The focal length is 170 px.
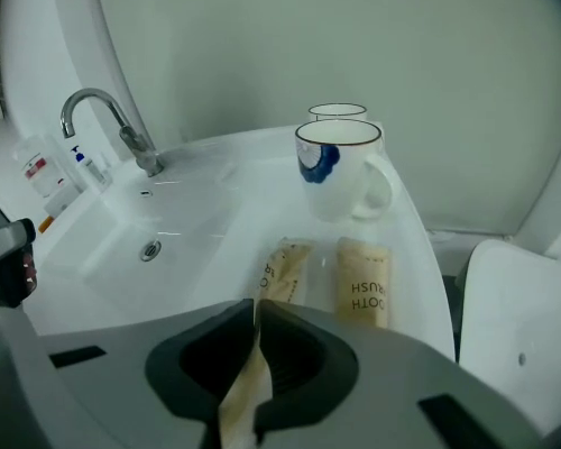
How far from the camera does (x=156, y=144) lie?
1.717 feet

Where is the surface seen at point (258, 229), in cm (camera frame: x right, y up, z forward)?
(-2.7, -0.6, 20.5)

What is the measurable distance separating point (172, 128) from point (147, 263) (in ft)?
1.488

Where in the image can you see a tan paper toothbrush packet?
(284, 267)

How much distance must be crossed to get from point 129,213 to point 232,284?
19.60 inches

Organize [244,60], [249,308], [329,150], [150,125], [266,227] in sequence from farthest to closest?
[150,125] > [244,60] > [266,227] > [329,150] > [249,308]

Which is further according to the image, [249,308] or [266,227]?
[266,227]

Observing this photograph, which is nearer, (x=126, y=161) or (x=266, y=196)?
(x=266, y=196)

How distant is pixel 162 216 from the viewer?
36.9 cm

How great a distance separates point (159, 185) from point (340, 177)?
381 millimetres

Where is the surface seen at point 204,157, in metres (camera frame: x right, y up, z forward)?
(-0.172, 0.154, 0.348)

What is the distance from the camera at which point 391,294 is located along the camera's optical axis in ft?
0.393

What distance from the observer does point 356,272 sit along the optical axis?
12.9 centimetres

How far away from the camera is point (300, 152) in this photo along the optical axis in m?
0.147

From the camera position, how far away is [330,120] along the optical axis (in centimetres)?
16.4

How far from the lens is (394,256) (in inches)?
5.50

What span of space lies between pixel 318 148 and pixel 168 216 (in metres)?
0.386

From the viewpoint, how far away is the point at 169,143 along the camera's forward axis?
0.510 metres
